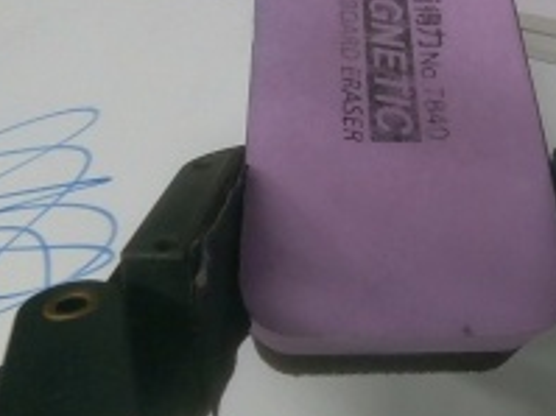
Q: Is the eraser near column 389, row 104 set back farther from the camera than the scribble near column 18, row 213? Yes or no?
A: no
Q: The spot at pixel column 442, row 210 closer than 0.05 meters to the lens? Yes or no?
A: no
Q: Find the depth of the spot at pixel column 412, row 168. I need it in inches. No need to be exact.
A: 4 inches
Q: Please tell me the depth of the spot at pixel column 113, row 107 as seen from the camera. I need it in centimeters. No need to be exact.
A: 24 centimeters
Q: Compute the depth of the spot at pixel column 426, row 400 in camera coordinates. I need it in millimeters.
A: 155 millimeters
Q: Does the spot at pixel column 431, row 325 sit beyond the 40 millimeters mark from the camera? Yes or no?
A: yes
